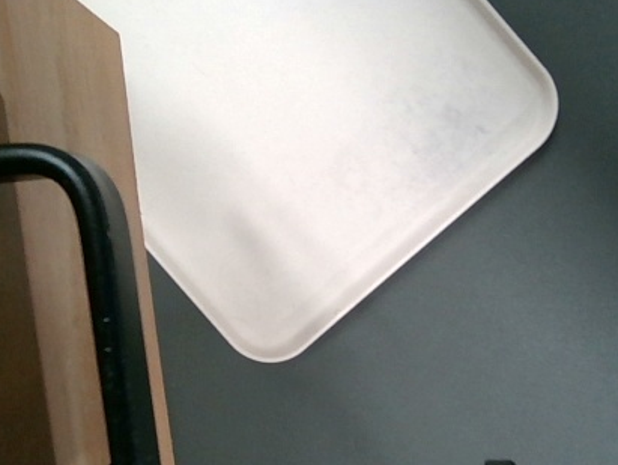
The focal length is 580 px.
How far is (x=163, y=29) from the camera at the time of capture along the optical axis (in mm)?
401

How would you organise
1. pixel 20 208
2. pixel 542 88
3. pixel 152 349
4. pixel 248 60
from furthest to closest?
1. pixel 248 60
2. pixel 542 88
3. pixel 152 349
4. pixel 20 208

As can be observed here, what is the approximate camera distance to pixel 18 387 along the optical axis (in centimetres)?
14.9

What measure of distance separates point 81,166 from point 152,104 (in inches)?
11.18

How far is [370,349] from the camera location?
391mm

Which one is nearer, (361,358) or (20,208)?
(20,208)

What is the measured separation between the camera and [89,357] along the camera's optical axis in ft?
0.615

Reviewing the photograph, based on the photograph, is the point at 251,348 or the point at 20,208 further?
the point at 251,348

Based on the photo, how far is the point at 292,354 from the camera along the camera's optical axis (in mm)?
395

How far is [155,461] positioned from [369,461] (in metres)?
0.299

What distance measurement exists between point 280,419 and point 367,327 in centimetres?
9.0

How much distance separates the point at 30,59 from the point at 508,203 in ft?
0.964

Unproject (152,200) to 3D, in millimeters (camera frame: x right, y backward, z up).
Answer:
(-106, -404, 21)

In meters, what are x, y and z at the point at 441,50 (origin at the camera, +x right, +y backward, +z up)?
(0.086, -0.380, 0.118)

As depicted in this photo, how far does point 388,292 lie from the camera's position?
0.389 meters

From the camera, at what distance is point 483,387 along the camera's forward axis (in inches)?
15.05

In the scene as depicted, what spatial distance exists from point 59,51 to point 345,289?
0.243 m

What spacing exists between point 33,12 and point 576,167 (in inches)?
12.60

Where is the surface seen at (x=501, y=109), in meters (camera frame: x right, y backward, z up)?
(0.126, -0.376, 0.080)

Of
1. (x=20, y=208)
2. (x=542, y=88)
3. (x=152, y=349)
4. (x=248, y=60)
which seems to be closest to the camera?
(x=20, y=208)

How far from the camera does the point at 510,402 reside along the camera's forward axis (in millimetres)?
380

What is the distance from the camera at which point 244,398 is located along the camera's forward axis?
1.320ft
